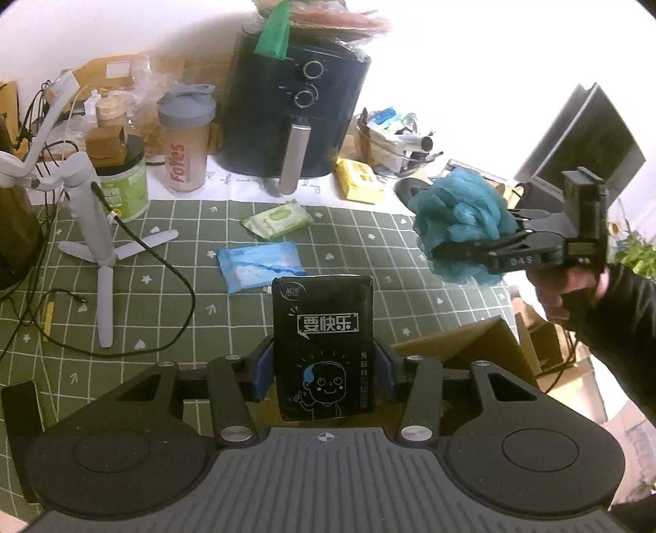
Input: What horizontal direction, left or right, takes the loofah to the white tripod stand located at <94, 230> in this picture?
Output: left
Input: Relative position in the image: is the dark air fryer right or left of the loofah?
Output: left
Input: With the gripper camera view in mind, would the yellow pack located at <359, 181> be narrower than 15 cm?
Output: yes
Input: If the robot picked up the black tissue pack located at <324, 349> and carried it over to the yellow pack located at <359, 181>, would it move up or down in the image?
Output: up
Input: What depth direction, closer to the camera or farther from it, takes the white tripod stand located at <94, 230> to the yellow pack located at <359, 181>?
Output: farther
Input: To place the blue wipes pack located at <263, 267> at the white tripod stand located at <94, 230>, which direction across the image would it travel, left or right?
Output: left
